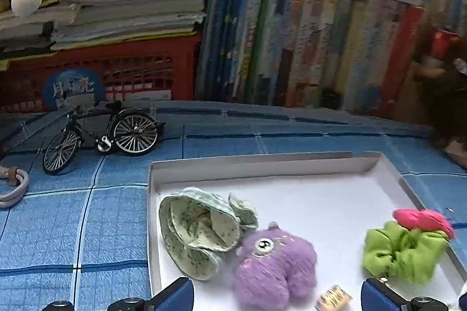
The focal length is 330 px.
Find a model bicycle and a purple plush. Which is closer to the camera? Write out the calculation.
Model bicycle: at (101, 139), depth ≈ 37.5 cm
Purple plush: at (275, 267), depth ≈ 27.3 cm
Compare the depths: 27.3 < 37.5
Answer: purple plush
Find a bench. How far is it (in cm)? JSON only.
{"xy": [39, 234], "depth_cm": 27.7}
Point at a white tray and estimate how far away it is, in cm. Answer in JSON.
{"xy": [264, 166], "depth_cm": 38.9}
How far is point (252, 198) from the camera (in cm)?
37.0
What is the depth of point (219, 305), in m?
0.27
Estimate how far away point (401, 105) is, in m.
0.57
